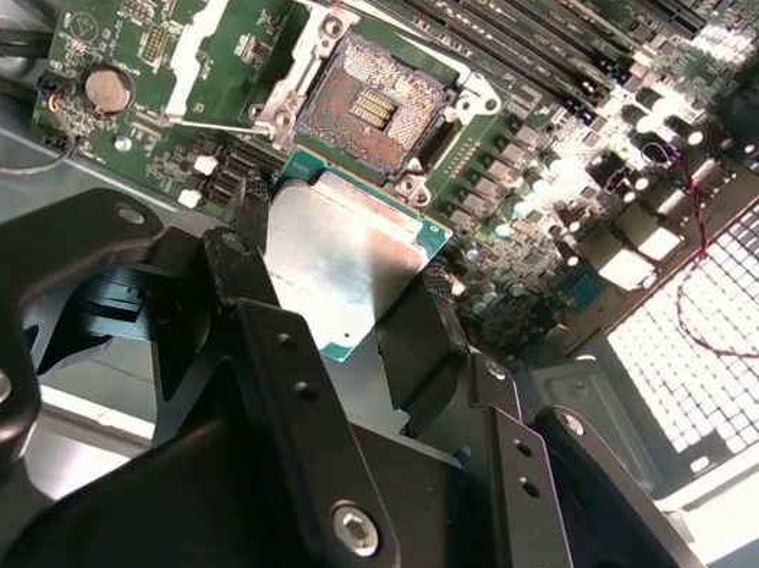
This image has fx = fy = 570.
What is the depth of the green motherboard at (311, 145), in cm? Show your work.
Real size ~ 29.7 cm
Endpoints: (81, 145), (694, 145)
Apparent size = 694 - 81 = 613 px
Depth = focal length * real size / apparent size = 570 * 29.7 / 613 = 27.6 cm
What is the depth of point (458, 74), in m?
0.257
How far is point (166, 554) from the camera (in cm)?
6.0
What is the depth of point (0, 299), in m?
0.075
